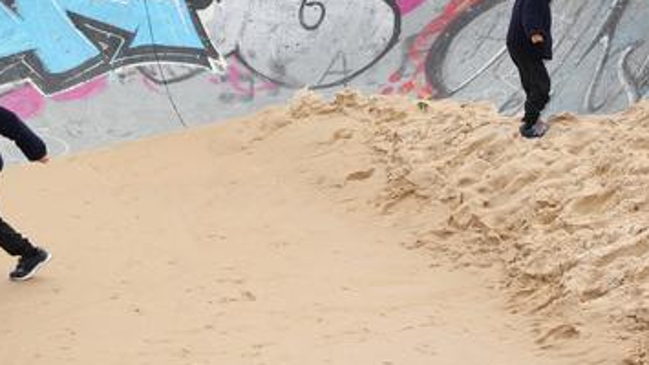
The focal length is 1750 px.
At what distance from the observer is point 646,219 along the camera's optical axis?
10101 mm

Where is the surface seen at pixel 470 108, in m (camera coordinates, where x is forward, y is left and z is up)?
(13.21, -1.10, 0.56)

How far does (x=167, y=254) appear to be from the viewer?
11.7 meters

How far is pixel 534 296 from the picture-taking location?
33.0 ft

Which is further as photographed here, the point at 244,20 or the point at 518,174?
the point at 244,20

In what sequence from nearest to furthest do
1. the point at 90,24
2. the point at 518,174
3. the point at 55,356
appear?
the point at 55,356 → the point at 518,174 → the point at 90,24

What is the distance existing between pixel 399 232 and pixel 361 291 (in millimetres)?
1112

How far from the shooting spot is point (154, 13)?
50.5 feet

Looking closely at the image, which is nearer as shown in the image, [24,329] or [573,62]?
[24,329]

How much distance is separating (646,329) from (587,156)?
239cm

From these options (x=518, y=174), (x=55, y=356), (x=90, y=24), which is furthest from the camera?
(x=90, y=24)

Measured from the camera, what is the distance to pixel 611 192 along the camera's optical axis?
10.6 metres

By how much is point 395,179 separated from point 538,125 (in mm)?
1111

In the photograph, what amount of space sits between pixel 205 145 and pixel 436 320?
4.74 m

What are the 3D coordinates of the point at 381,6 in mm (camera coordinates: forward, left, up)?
(15678, -508, 1580)

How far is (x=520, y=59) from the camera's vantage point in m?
11.6

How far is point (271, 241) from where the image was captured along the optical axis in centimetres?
1184

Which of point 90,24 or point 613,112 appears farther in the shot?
point 90,24

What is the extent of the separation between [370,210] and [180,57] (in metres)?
3.67

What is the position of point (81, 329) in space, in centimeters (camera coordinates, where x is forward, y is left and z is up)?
(1019, 141, -85)

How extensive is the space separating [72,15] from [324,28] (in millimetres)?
2235

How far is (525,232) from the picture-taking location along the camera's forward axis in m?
10.8

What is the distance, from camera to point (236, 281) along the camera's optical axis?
434 inches
